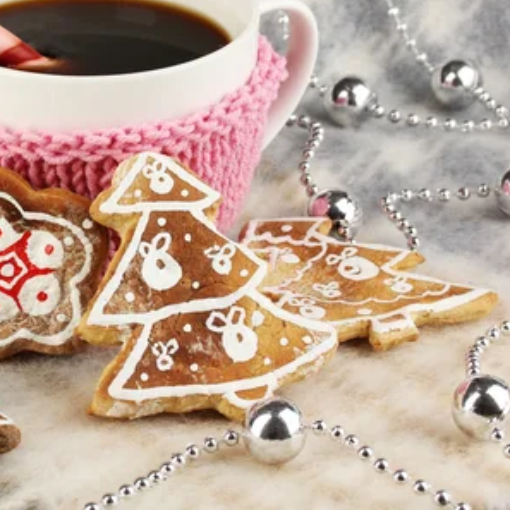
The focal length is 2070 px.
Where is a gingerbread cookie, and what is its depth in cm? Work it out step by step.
Pixel: (188, 304)
Edge pixels: (119, 167), (242, 414)
Size in pixels = sqrt((242 - 119)^2 + (414 - 167)^2) = 276 px
Actual size: about 7.0 cm
Distance from the camera = focal length * actual size / size in pixels = 2070 * 7.0 / 276 = 52.5 cm
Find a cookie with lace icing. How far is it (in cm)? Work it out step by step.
Pixel: (358, 284)
Edge pixels: (241, 239), (488, 311)
Size in pixels = sqrt((488 - 241)^2 + (311 - 239)^2) = 257 px
Actual size: about 7.0 cm
Distance from the camera = focal length * actual size / size in pixels = 2070 * 7.0 / 257 = 56.4 cm
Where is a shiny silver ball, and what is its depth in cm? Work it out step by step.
Pixel: (273, 431)
Edge pixels: (273, 464), (275, 399)
Size in pixels = sqrt((275 - 273)^2 + (464 - 399)^2) = 65 px
Actual size: about 1.6 cm
Distance from the camera = focal length * actual size / size in pixels = 2070 * 1.6 / 65 = 51.0 cm
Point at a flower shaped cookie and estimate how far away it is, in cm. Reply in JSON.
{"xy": [4, 265], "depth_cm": 54.2}
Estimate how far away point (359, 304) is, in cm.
55.5
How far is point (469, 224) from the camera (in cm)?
61.5
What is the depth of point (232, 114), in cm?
55.0
